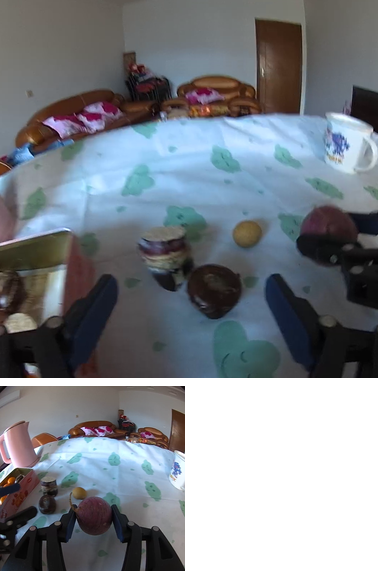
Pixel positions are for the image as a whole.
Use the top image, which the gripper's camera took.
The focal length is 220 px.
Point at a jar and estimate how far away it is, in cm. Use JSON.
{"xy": [165, 256], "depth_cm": 16.3}
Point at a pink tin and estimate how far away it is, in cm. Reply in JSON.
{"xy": [17, 249], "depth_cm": 16.6}
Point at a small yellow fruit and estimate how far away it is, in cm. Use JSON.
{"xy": [247, 234], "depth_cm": 19.6}
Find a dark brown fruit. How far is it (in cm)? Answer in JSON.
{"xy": [215, 290], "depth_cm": 14.4}
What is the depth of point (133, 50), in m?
3.39
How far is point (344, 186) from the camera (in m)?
0.29
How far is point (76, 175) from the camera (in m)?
0.31
